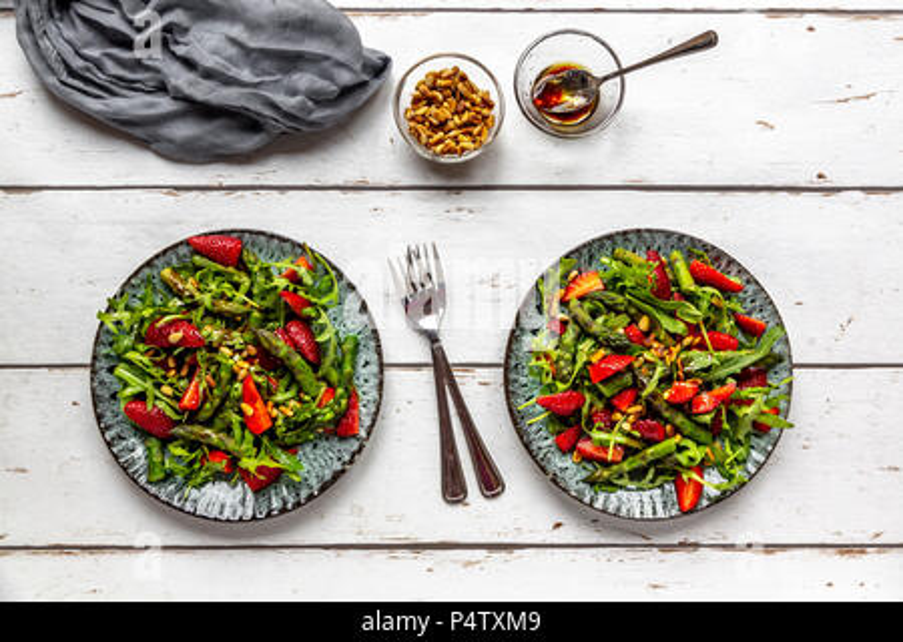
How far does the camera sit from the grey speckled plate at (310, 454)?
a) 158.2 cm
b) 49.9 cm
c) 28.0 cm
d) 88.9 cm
d)
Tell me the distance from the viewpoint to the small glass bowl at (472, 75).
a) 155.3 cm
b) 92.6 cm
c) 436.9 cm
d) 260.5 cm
b)
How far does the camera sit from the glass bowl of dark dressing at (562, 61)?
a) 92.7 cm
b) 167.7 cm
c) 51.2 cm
a)
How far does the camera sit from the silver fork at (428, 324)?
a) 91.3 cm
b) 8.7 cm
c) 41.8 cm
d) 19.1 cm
a)
